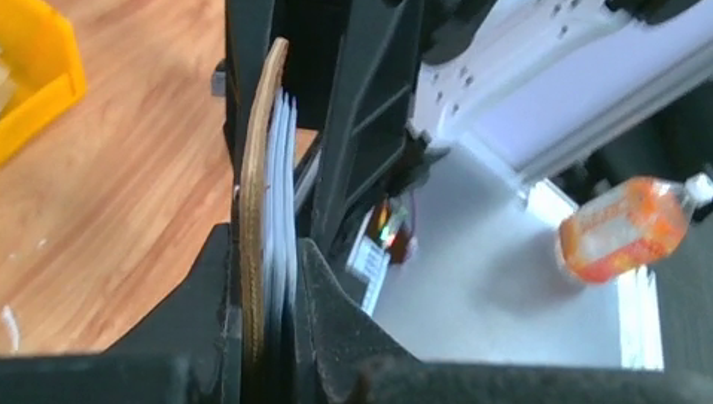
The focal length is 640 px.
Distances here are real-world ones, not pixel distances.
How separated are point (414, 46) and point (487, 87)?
0.363 meters

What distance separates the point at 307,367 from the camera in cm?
7.6

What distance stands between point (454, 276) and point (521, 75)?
301mm

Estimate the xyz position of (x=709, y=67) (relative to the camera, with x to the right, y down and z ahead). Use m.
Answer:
(0.428, -0.166, 0.831)

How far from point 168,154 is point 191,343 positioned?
0.545m

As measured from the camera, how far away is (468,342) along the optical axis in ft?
2.450

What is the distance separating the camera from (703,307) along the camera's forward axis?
3391 mm

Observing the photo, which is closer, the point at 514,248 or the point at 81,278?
the point at 81,278

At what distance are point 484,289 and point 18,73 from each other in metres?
0.576

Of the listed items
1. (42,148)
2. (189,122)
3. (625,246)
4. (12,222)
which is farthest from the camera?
(625,246)

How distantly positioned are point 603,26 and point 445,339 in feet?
1.192

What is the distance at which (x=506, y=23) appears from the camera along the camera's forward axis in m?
0.540

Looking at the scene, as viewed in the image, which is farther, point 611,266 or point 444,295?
point 611,266

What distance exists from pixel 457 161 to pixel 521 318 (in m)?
0.227

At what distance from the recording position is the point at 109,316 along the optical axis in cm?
48.6

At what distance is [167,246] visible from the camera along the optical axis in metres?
0.550

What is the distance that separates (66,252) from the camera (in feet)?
1.598

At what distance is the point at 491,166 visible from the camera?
3.206 ft

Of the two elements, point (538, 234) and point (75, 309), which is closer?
point (75, 309)

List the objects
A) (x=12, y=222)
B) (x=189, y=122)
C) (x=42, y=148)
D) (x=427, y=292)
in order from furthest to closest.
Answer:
(x=427, y=292) → (x=189, y=122) → (x=42, y=148) → (x=12, y=222)

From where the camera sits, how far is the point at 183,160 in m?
0.609

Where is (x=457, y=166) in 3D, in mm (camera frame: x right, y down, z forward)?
(138, -51, 917)

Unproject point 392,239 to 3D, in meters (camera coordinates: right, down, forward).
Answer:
(0.038, 0.041, 0.749)
